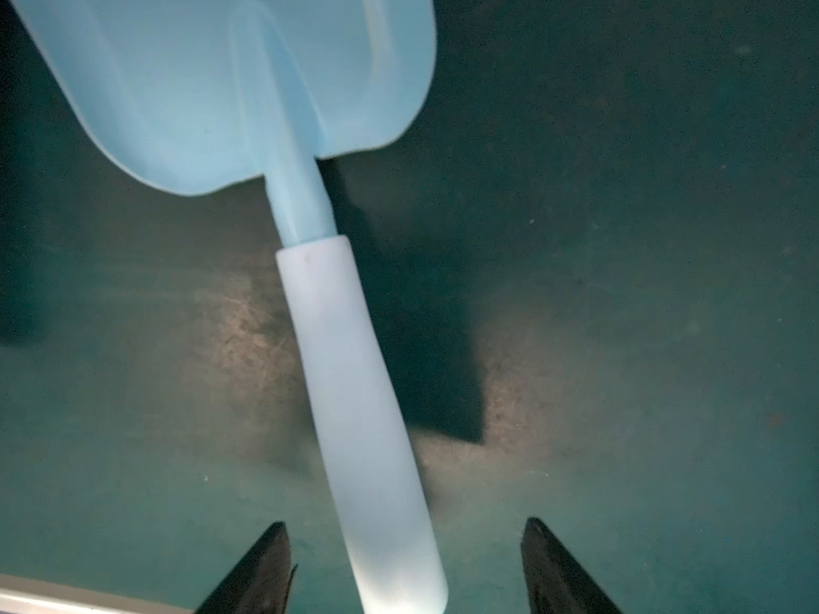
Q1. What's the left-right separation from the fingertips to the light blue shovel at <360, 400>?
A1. Left 12 mm.

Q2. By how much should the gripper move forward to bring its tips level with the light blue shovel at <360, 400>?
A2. 9 mm.

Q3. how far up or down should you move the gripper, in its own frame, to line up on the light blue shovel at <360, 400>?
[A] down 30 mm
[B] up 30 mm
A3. [B]

